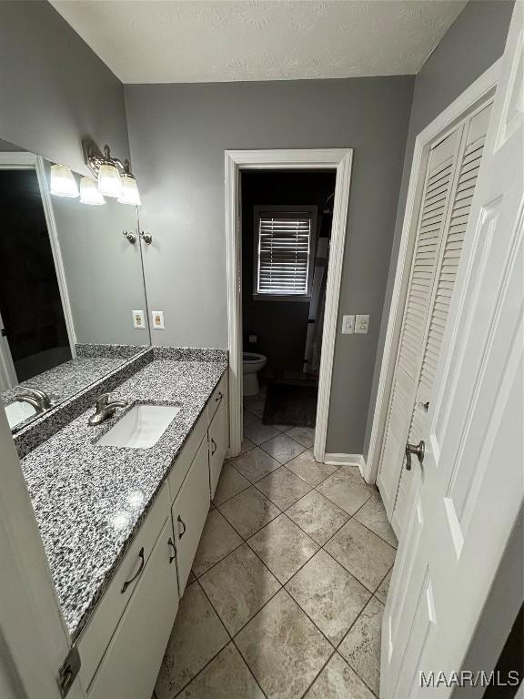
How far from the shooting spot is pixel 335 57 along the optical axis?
1.28m

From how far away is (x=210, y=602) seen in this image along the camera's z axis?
1.25 m

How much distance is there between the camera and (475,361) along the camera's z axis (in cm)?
56

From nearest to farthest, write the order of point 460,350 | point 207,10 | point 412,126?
point 460,350, point 207,10, point 412,126

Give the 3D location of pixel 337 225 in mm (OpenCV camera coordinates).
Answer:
(453, -740, 1609)

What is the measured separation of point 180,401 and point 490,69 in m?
1.69

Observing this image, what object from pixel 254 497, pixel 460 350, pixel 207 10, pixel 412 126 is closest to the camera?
pixel 460 350

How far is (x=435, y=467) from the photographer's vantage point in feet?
2.36

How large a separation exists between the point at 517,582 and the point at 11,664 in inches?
26.1

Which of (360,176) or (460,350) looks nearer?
(460,350)

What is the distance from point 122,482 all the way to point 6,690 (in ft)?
1.91

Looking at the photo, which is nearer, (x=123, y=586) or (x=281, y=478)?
(x=123, y=586)

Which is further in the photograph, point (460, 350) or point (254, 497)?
point (254, 497)

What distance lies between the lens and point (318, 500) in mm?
1798

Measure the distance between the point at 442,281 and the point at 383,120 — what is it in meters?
0.98

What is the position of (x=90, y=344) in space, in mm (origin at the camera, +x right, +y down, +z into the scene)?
(-921, -27, 1450)

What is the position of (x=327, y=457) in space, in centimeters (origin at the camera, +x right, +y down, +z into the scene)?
(51, 84, 211)

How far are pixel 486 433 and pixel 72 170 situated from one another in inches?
70.1

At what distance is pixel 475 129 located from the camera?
3.21 feet

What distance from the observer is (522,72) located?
19.8 inches

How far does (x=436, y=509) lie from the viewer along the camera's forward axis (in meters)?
0.68

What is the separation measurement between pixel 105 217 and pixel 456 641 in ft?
6.64

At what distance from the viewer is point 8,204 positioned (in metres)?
0.95
